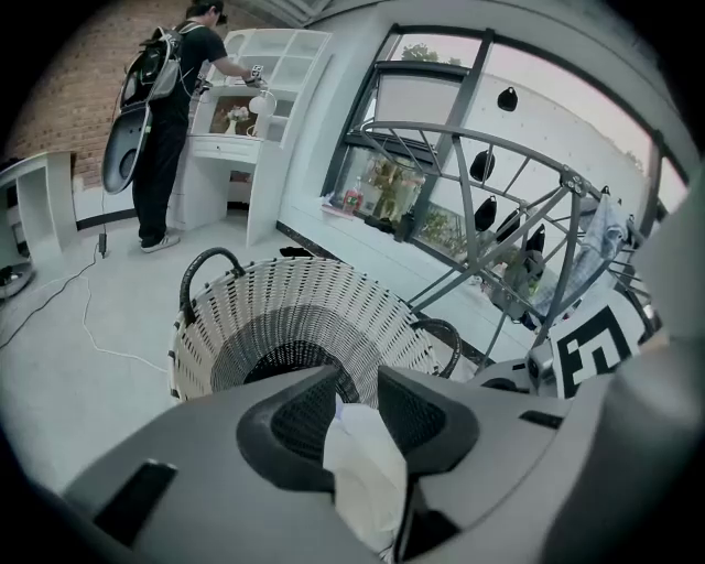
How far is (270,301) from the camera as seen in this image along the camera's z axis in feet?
1.199

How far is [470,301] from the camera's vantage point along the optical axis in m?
0.846

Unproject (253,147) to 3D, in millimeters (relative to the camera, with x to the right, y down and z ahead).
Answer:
(-610, -834, 742)

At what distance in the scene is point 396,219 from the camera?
131.8 cm

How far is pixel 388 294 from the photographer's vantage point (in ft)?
1.271

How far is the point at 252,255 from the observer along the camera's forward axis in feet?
3.401

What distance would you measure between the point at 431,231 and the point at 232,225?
172.5 centimetres

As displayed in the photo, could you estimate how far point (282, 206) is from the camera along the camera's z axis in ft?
4.756

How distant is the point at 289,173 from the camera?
1.308 m

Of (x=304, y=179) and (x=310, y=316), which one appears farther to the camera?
(x=304, y=179)

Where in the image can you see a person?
(165, 110)

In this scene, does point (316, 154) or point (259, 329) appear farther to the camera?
point (316, 154)

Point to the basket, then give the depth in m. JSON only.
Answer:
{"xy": [297, 296], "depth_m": 0.422}

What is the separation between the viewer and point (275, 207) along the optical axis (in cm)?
136.6

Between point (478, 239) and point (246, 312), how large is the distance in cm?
136.2

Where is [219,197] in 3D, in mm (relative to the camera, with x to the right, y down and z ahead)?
(-1281, -829, 1216)

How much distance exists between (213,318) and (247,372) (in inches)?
8.43

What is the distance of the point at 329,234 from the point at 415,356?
3.698 ft
